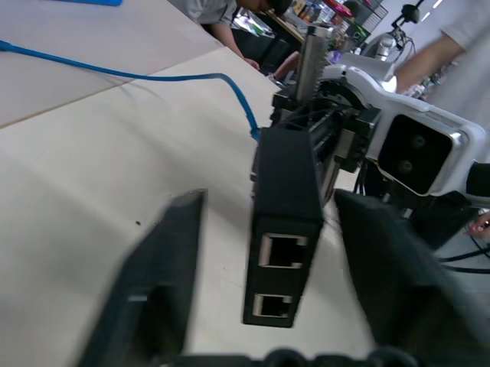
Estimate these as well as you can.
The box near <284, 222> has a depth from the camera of 7.9 cm.
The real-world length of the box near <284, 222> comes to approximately 6.9 cm.
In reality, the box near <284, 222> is 1.8 cm wide.
